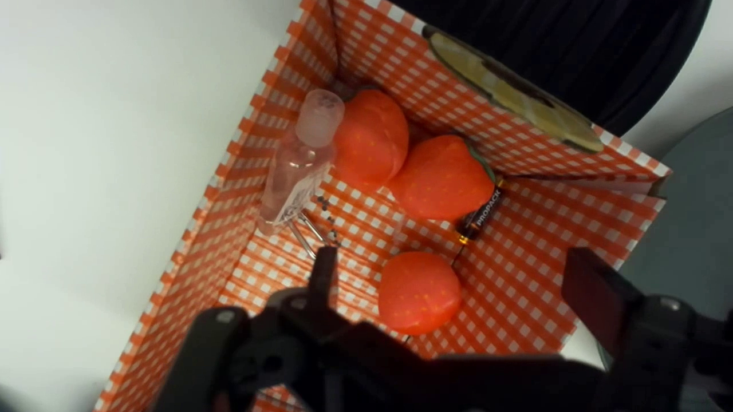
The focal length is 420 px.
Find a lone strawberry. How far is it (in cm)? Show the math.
Pixel: (419, 293)
Opposite edges: (378, 293), (461, 293)
Apparent size = 461 - 378 = 83 px
Physical size ≈ 4.9 cm
Distance from the camera = focal length × physical size / apparent size = 420 × 4.9 / 83 = 24.8 cm
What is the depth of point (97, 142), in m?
0.26
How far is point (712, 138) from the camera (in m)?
0.27
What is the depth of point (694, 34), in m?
0.25
